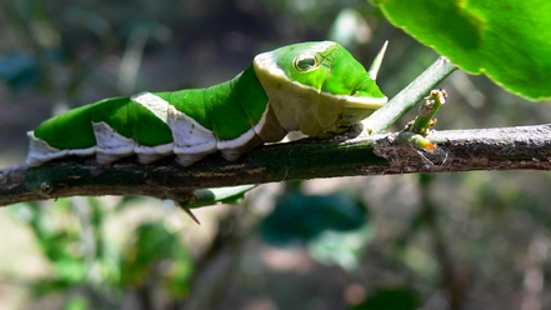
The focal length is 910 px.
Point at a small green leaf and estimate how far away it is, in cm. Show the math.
Location: (311, 218)
Edges: (260, 226), (364, 208)
Size in the image = sqrt((364 - 260)**2 + (226 - 208)**2) = 106 px
Actual size ~ 3.7 cm
Depth = focal length * actual size / size in the image = 910 * 3.7 / 106 = 31.8 cm
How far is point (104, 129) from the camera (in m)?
0.157
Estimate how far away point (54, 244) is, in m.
0.335
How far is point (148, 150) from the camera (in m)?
0.155
